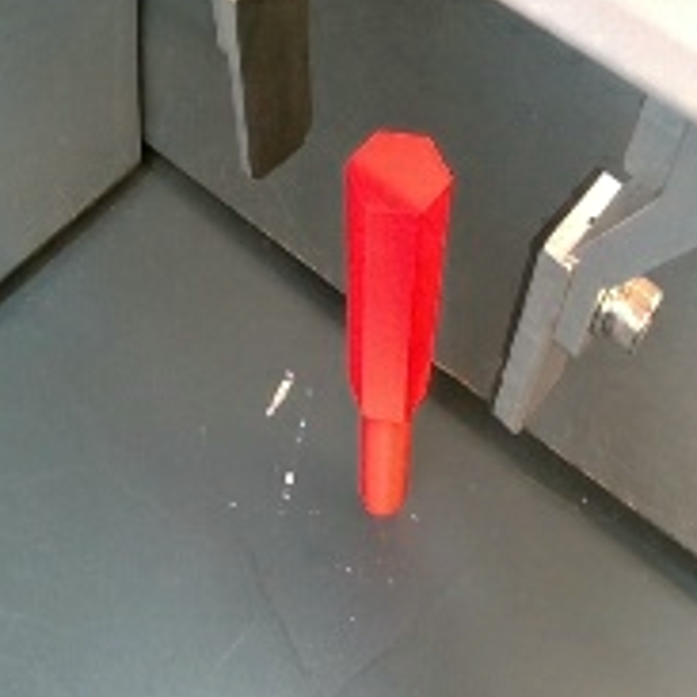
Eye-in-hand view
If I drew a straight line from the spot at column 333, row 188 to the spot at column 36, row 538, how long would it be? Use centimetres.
Roughly 14.3 cm

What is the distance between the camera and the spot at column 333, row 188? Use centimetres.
Roughly 23.8 cm

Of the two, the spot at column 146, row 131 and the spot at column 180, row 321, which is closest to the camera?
The spot at column 180, row 321

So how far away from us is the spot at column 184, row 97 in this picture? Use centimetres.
Roughly 27.5 cm

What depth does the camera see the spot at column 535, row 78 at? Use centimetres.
Roughly 20.4 cm

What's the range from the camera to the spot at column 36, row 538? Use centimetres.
Roughly 19.5 cm

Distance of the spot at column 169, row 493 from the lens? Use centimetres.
Roughly 20.3 cm

